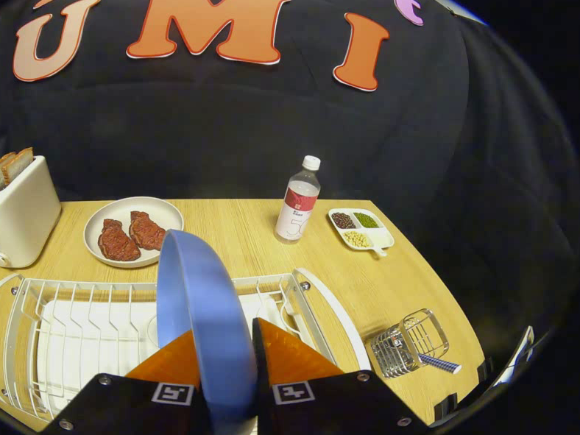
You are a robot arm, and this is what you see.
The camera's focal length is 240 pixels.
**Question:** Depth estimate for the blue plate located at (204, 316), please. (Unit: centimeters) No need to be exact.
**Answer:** Measured from the camera, the blue plate located at (204, 316) is 9 centimeters away.

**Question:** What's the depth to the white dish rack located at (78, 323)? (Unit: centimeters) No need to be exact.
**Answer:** The white dish rack located at (78, 323) lies at roughly 20 centimeters from the camera.

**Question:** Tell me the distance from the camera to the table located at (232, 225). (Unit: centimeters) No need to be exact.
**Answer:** In this image, the depth of the table located at (232, 225) is roughly 50 centimeters.

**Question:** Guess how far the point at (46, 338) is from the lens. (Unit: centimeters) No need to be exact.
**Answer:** From the viewpoint of this photo, the point at (46, 338) is 15 centimeters away.

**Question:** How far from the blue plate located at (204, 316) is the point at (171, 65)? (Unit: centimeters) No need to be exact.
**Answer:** The Euclidean distance from the point at (171, 65) to the blue plate located at (204, 316) measures 57 centimeters.

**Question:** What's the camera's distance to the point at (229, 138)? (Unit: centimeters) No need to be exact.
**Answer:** The point at (229, 138) is at a depth of 56 centimeters.

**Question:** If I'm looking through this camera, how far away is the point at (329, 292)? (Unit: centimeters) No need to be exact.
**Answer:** From where the picture was taken, the point at (329, 292) is about 25 centimeters away.

